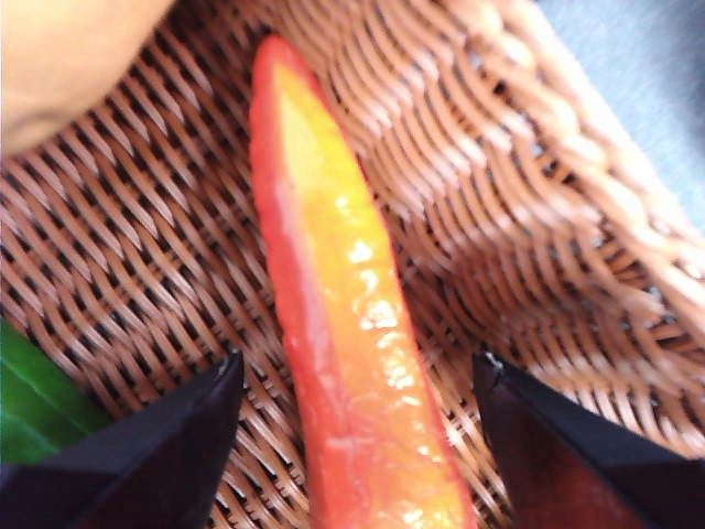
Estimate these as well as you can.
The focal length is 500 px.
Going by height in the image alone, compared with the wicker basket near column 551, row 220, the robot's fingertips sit lower.
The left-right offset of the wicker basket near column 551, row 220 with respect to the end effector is 4.0 cm to the right.
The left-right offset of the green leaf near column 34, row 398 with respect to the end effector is 7.4 cm to the left.
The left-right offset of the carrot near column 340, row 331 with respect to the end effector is 0.4 cm to the left.
